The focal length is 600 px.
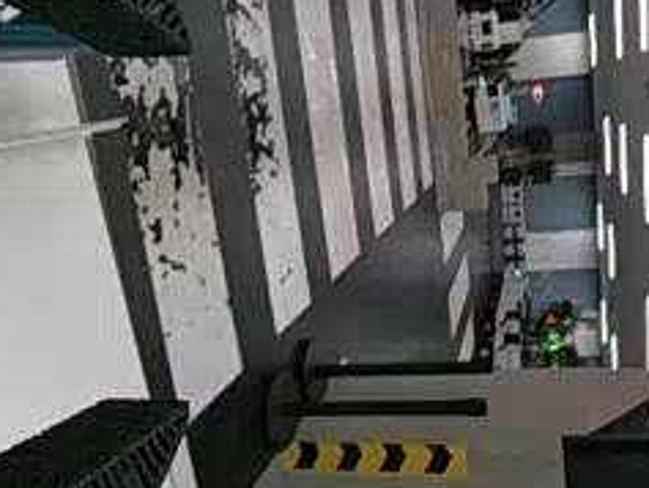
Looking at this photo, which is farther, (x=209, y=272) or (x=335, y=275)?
(x=335, y=275)

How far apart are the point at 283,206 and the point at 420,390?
4.040 ft

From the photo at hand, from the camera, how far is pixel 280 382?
8.455 ft

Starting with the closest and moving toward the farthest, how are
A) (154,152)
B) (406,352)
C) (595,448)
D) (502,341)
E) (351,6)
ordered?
(595,448)
(154,152)
(351,6)
(406,352)
(502,341)

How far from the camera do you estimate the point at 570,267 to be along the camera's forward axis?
13645mm

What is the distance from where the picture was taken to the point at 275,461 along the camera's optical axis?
2574mm

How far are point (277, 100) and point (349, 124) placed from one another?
1056 mm

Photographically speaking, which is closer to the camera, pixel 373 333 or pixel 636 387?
pixel 636 387

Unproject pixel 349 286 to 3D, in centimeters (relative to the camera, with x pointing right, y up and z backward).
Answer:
(16.1, -25.5, -360.2)

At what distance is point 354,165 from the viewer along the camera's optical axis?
378.4cm

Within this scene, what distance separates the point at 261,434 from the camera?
2473mm

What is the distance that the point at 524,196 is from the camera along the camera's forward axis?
13857 mm

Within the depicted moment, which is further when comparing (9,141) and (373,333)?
(373,333)

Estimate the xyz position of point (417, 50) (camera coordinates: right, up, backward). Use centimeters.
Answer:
(95.0, 195.7, -589.0)

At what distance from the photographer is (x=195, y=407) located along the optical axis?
2.068 m

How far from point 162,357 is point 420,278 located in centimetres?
389.3

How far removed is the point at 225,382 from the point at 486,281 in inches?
380.73

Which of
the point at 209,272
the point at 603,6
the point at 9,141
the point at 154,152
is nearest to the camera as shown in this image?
the point at 9,141

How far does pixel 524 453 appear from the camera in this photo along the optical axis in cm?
232.9

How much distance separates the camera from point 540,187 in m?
13.672

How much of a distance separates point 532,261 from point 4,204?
14548mm

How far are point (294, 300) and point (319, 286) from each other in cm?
32.2

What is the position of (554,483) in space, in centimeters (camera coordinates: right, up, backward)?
(90.5, -94.8, -224.7)
